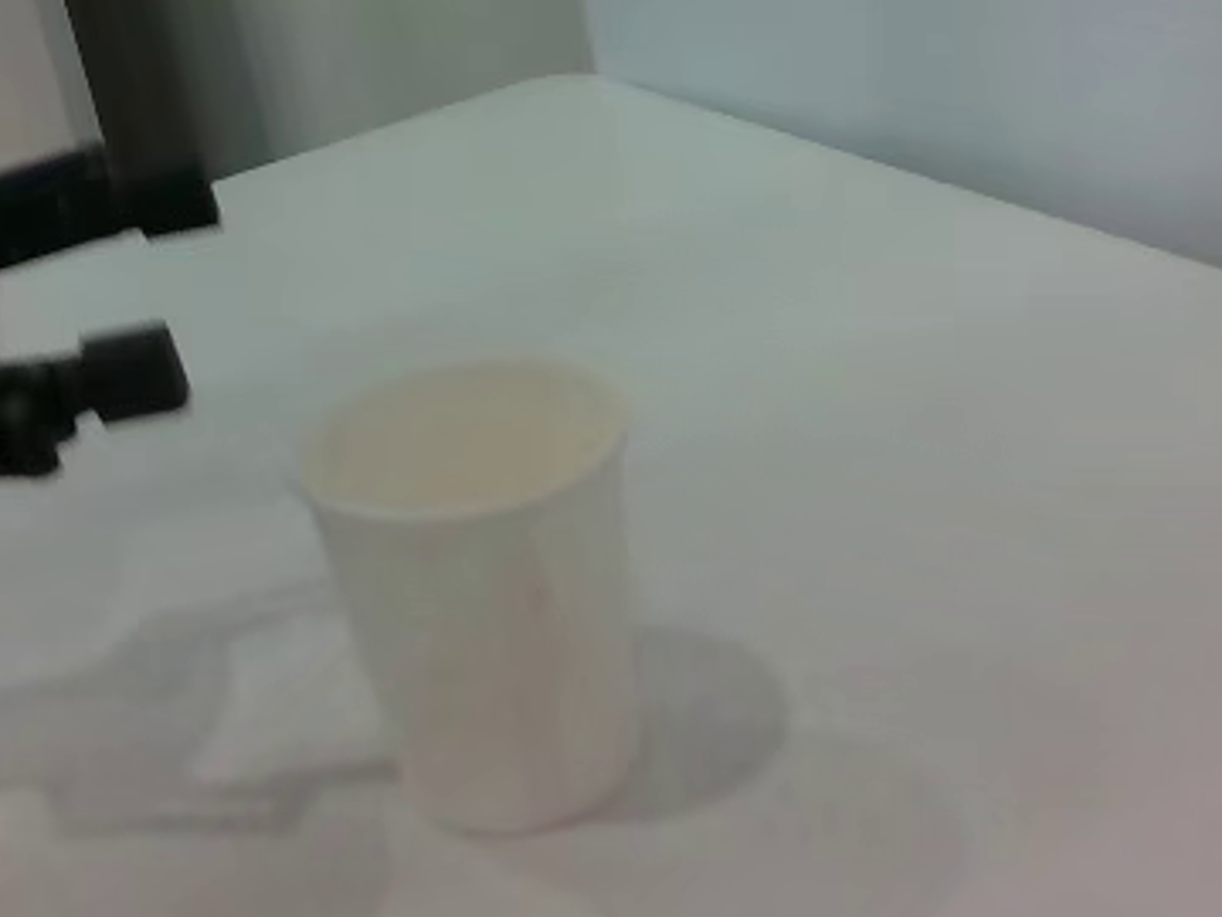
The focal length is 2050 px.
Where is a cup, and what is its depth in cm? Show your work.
Position in the image: (480, 596)
Opposite edges: (459, 364), (481, 829)
Span in pixels = √((481 - 459)² + (829 - 364)²) = 466 px
Actual span ≈ 9.7 cm
Distance = focal length · actual span / span in pixels = 2050 · 9.7 / 466 = 42.7 cm
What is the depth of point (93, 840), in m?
0.450
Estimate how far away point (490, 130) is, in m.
0.870
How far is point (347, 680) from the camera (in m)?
0.491
